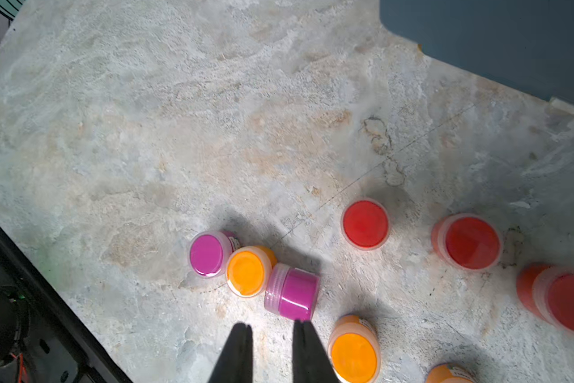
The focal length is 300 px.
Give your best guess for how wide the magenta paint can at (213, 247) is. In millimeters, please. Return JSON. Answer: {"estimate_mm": 31}
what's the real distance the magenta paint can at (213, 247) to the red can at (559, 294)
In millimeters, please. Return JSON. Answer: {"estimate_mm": 213}
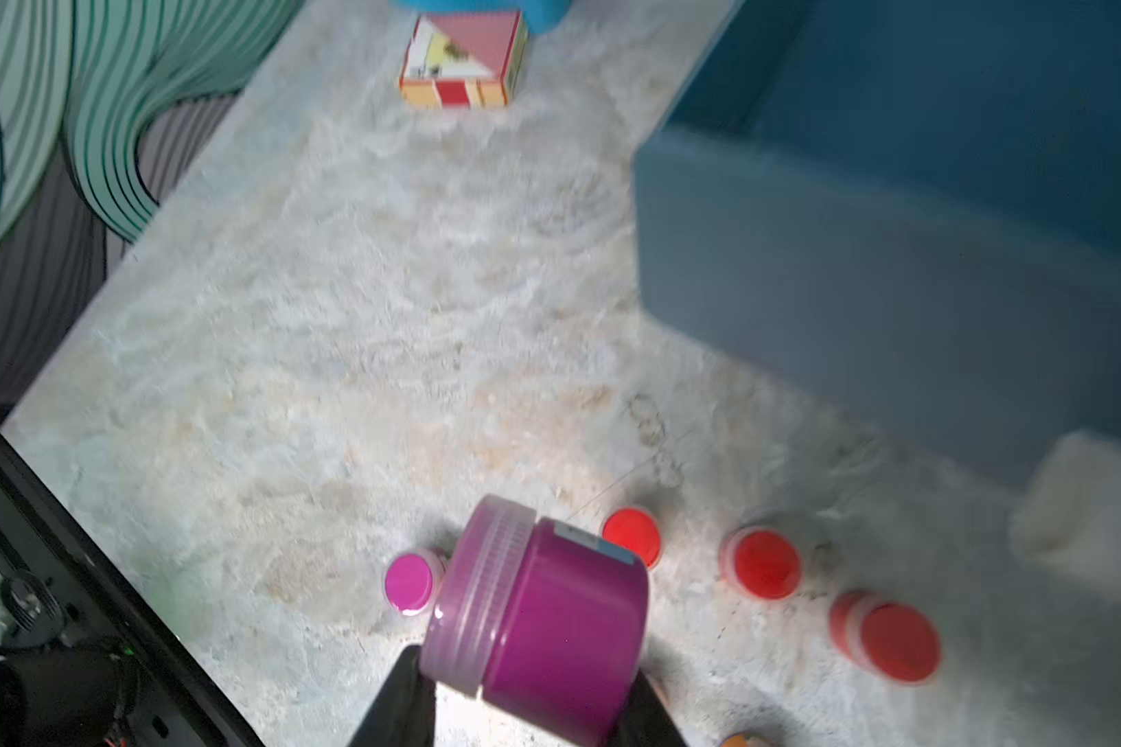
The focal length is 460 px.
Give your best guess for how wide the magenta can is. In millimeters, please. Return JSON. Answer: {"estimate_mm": 31}
